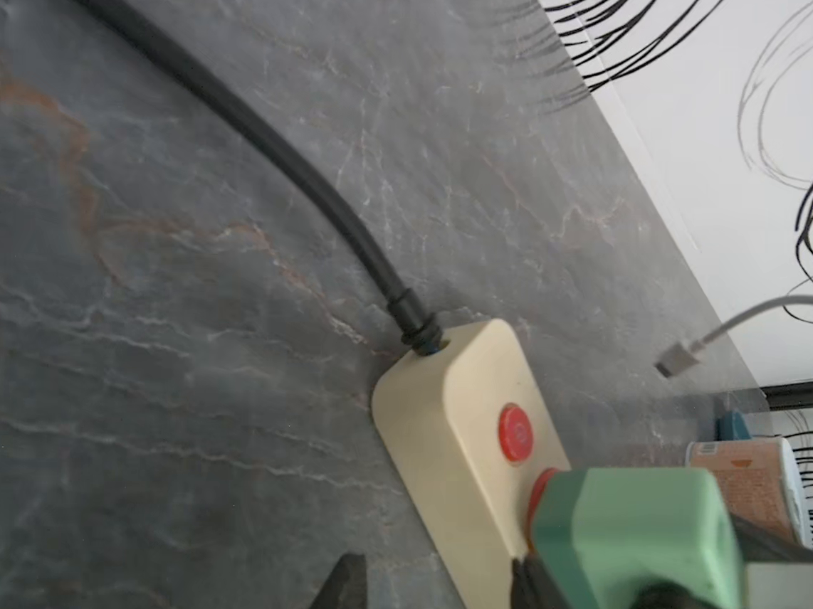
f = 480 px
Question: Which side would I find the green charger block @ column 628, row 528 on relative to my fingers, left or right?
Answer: Right.

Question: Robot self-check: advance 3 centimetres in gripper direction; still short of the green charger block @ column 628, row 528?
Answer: No.

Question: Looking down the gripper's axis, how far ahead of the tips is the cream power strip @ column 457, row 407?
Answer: About 3.9 centimetres.

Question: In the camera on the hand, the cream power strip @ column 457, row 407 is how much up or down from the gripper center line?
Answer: Up 0.6 centimetres.

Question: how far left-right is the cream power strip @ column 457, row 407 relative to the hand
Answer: Right 0.4 centimetres.

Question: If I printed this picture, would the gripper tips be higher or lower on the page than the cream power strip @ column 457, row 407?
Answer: Lower.

